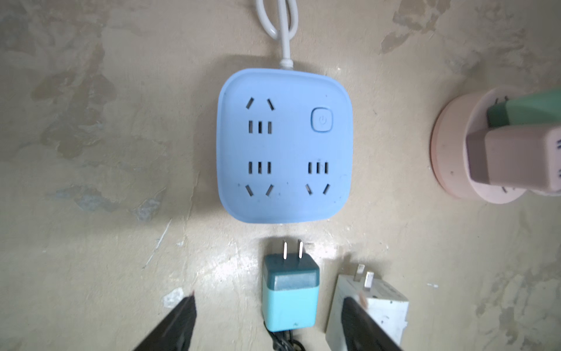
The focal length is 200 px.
The teal plug lies roughly 6.7 centimetres from the fingertips.
In its own frame, the gripper should go toward the blue square power strip by 0.8 centimetres to the right and 4.5 centimetres up.
The approach depth from the fingertips to the blue square power strip is about 5.6 centimetres.
